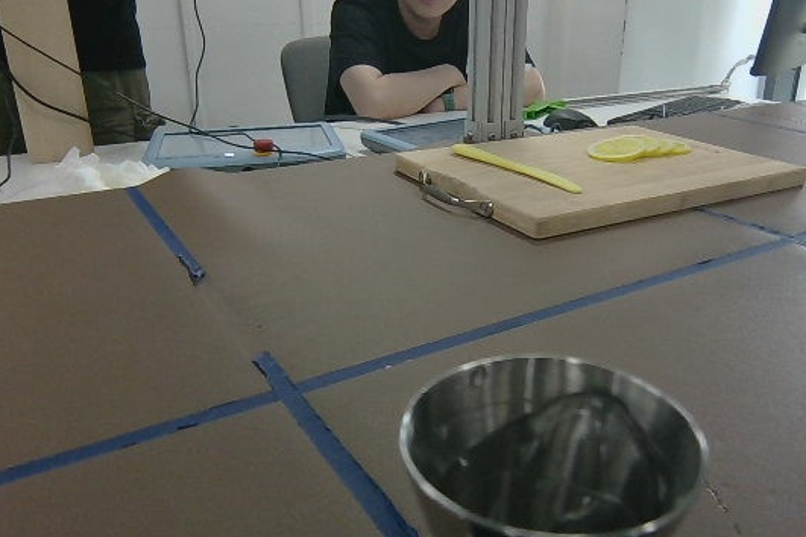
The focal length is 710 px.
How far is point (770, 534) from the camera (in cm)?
25.5
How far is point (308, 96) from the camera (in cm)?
183.8
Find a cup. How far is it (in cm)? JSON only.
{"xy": [554, 467], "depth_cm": 20.5}
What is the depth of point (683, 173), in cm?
65.4
